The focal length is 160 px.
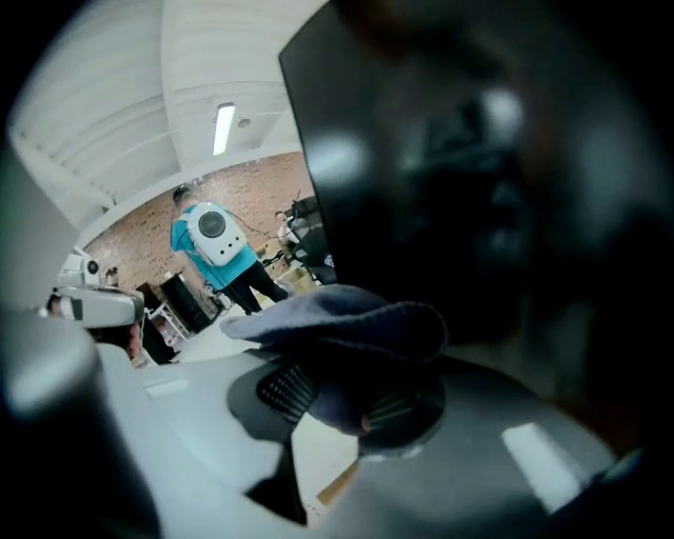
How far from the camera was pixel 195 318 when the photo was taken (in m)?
2.31

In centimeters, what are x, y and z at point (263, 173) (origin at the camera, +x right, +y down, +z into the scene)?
(-162.0, -195.4, 295.8)

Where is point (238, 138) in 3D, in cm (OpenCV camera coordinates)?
(-193.0, -241.1, 226.4)

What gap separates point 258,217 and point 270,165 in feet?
4.00

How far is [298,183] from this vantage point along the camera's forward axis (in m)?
3.49

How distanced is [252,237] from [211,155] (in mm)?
1862

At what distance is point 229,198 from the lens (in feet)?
8.54

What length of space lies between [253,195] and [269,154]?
105.6 centimetres

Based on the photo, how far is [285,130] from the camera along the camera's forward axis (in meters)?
2.75

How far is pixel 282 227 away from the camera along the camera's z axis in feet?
8.19

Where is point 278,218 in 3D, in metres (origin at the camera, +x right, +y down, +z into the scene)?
(-1.035, -0.777, 2.561)

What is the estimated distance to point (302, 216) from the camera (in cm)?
158.1

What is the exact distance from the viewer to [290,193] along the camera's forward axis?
337.6 centimetres

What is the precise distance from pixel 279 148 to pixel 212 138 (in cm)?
156.1

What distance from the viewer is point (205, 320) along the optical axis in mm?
2437

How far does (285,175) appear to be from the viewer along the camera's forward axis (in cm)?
327.8
